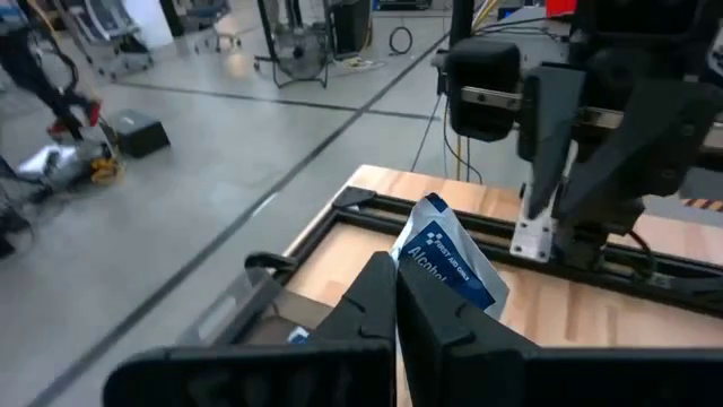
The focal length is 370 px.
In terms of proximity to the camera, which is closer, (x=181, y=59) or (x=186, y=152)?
(x=186, y=152)

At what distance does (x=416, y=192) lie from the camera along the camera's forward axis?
0.661 m

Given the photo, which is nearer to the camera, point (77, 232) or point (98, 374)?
point (98, 374)

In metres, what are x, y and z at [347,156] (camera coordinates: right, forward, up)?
(-0.119, 2.566, 0.353)

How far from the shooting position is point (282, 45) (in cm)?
394.2

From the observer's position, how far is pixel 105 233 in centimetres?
211.7

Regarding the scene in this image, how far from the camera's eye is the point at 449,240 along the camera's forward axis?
111 mm

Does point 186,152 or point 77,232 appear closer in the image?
point 77,232

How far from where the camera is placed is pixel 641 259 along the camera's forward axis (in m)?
0.475

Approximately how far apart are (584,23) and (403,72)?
384.3 cm

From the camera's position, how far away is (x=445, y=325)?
0.217 feet

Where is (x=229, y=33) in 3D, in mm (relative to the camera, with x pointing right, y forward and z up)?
(-1929, 5212, 2492)

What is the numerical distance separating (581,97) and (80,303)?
216.6 centimetres

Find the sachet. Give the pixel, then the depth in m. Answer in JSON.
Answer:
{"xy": [451, 259], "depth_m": 0.111}

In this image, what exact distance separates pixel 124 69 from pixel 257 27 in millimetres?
1849

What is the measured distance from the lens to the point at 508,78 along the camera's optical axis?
0.220m

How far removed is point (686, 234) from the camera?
20.26 inches

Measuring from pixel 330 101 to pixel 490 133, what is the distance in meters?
3.291
